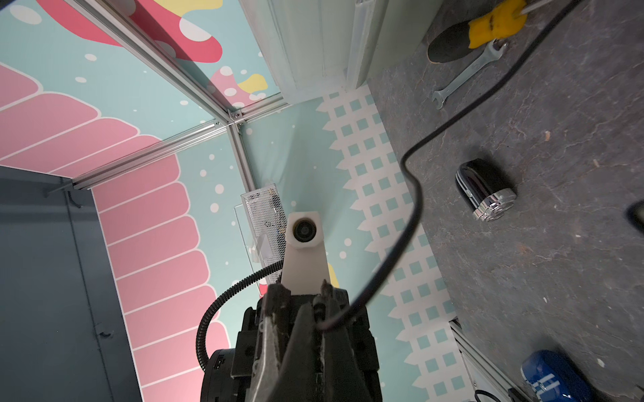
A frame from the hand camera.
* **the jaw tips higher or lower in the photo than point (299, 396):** Higher
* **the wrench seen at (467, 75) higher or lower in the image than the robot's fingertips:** Higher
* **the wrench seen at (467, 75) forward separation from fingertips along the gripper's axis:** 23.2 centimetres
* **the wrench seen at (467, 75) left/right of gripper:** Right
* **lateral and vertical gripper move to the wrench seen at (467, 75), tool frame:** Right: 17.4 centimetres and up: 8.7 centimetres
